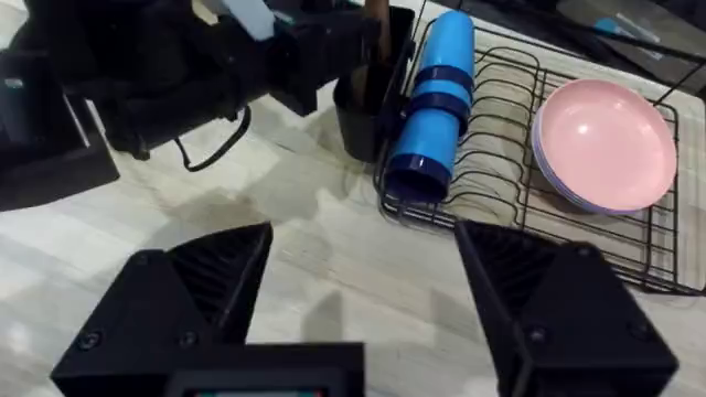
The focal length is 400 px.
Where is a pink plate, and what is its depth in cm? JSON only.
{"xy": [607, 145], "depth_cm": 51.8}
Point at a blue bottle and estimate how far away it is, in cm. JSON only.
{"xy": [432, 100], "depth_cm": 45.9}
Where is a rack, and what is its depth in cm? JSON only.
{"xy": [519, 192], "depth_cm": 52.2}
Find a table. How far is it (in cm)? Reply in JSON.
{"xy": [299, 254], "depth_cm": 48.0}
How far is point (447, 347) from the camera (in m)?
0.456
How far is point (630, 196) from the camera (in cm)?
49.0
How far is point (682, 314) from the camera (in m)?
0.486
